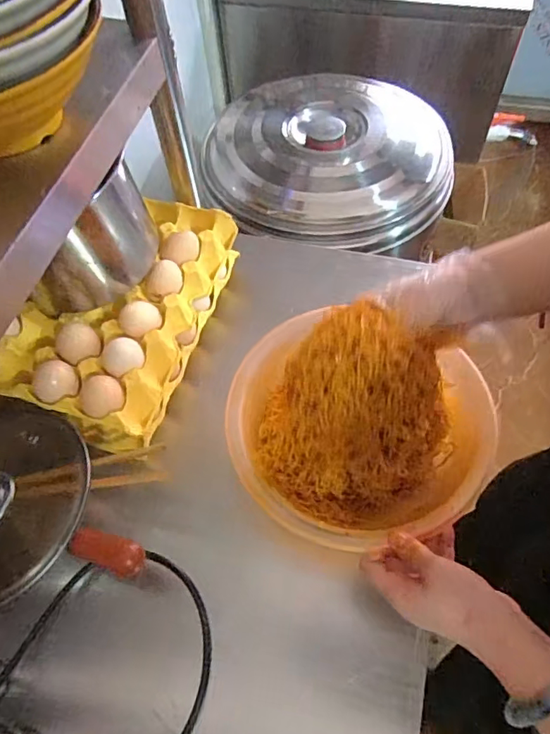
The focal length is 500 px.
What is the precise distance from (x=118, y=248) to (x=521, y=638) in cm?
47.4

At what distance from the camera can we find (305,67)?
1120mm

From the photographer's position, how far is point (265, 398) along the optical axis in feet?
1.655

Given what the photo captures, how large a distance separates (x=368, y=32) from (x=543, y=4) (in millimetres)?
752

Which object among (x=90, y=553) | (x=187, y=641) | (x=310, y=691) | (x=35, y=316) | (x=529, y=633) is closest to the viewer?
(x=529, y=633)

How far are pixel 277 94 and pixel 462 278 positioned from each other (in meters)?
0.713

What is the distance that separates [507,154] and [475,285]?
1687mm

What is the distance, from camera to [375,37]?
1.028 meters

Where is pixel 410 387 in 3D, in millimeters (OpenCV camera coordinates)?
(97, 15, 363)

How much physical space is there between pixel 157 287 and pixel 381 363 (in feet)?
1.038

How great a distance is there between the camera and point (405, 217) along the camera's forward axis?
2.504 feet

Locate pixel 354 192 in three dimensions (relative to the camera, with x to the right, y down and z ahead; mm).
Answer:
(118, -259, 755)

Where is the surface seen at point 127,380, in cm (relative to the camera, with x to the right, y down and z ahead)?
(-14.3, 1.3, 48.8)

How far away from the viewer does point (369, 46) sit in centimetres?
104.9

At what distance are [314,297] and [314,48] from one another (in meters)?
0.698

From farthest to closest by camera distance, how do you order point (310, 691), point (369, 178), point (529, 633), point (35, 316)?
point (369, 178), point (310, 691), point (35, 316), point (529, 633)

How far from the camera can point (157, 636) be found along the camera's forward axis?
0.691 metres

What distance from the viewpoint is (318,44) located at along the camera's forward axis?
1068 mm

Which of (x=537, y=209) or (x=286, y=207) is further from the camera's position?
(x=537, y=209)

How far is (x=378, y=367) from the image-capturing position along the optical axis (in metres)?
0.343

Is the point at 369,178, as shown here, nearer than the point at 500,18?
Yes

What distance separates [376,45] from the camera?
3.430 ft
